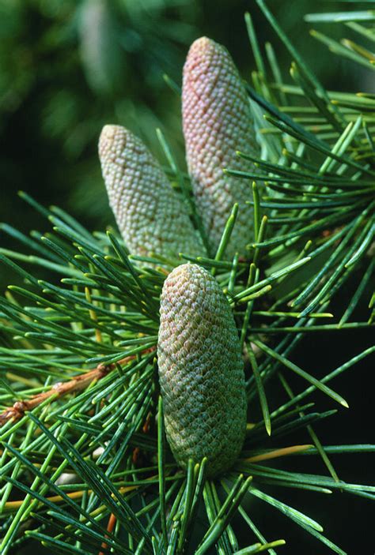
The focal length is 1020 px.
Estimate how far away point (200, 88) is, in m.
0.19
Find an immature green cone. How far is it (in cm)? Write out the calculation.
Position in the image: (217, 141)
Endpoints: (206, 37), (229, 256)
Size in the image = sqrt((229 - 206)^2 + (256 - 37)^2) = 220 px
Physical size ≈ 4.1 cm
Depth = focal length * physical size / size in the image = 1020 * 4.1 / 220 = 19.0 cm
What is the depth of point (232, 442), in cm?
16.5
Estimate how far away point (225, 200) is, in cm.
19.0
